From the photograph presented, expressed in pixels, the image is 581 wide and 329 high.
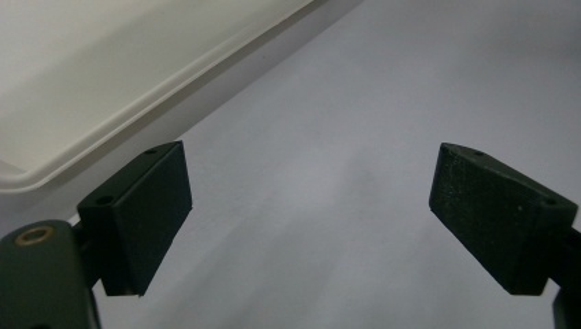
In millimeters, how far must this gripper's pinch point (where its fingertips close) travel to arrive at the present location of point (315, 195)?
28

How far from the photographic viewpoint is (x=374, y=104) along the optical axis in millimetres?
168

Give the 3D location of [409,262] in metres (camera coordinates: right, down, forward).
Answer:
(0.050, 0.041, 0.124)

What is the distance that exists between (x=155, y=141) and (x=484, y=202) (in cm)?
14.4

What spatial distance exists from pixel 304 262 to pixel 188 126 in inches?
3.65

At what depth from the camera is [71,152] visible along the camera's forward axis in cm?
12.6

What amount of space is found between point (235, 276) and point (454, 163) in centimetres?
9.1

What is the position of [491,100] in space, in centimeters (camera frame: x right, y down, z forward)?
(11.7, -3.6, 17.0)

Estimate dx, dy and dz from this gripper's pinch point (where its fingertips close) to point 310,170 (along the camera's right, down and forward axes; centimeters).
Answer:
(0.0, -0.3, 3.4)

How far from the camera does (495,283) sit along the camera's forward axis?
0.121 m

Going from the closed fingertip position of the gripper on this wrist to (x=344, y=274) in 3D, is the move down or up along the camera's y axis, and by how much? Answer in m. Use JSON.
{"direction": "down", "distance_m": 0.039}

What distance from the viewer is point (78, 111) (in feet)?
0.530

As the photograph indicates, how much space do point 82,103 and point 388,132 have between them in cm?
16.9

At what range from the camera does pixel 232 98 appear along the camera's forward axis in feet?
0.554

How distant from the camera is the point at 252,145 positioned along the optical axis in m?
0.153

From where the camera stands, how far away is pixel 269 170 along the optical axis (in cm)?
14.6

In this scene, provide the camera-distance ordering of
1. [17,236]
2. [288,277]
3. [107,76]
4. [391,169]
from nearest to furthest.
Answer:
[17,236] → [288,277] → [391,169] → [107,76]

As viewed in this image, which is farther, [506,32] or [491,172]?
[506,32]

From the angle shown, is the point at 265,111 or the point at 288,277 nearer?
the point at 288,277

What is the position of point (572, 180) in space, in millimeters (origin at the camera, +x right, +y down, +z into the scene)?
(139, 8, 145)

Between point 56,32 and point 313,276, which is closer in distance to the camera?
point 313,276

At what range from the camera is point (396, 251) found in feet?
0.415

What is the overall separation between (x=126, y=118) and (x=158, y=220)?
0.279ft

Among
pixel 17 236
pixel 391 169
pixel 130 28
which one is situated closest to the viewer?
pixel 17 236

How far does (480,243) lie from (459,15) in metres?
0.194

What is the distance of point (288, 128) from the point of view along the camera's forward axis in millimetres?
159

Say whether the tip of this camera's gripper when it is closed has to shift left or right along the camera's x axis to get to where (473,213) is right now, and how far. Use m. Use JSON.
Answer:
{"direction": "right", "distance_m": 0.040}
